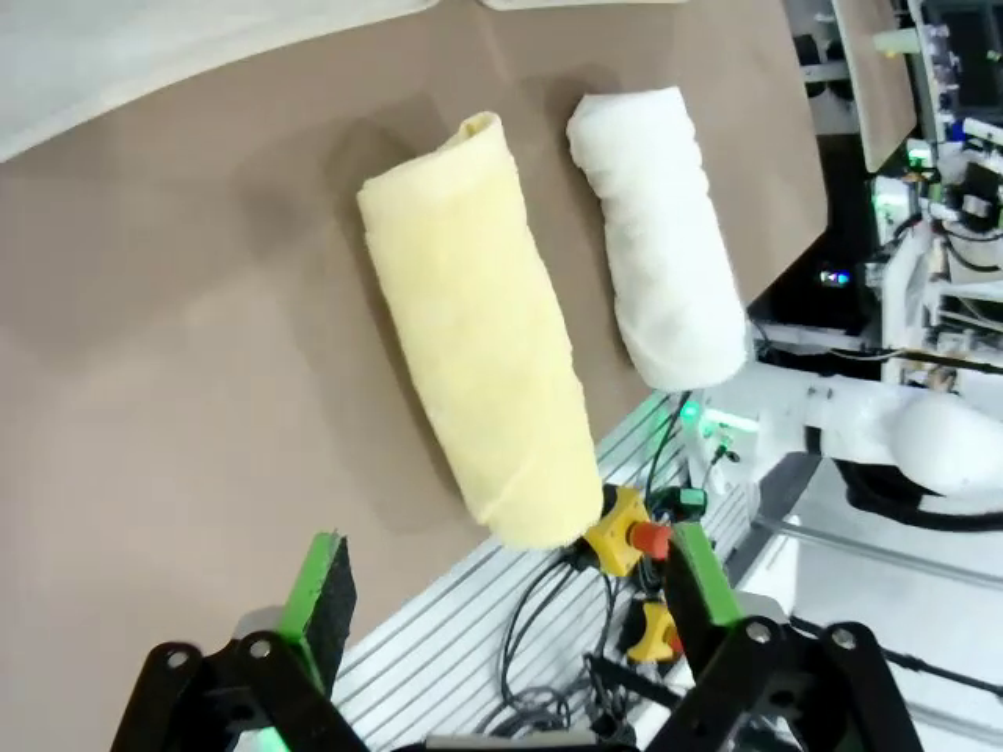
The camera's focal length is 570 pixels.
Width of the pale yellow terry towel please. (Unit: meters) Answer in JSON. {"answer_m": 0.080}
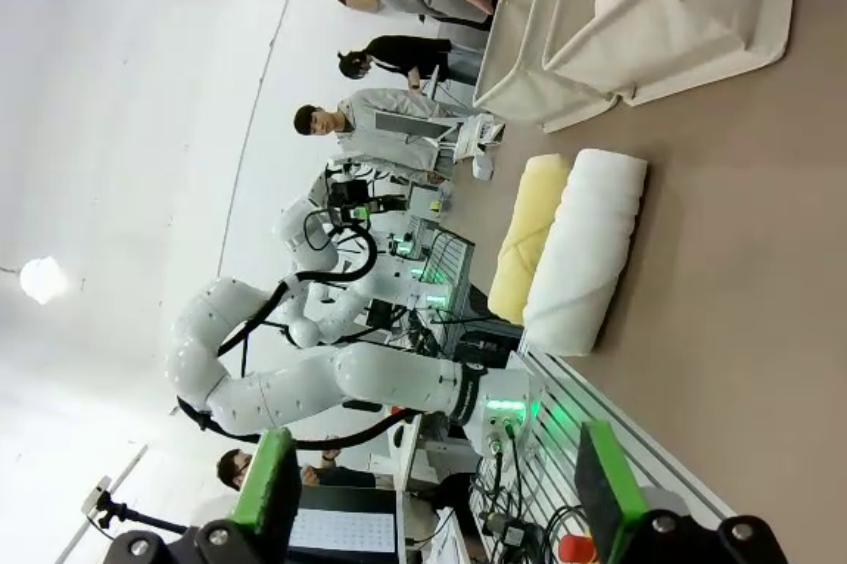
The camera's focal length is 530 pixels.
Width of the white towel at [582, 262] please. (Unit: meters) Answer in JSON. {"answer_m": 0.080}
